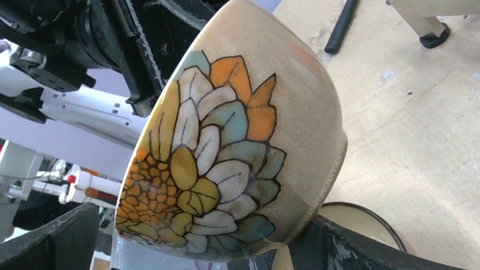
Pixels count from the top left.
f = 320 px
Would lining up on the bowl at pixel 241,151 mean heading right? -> yes
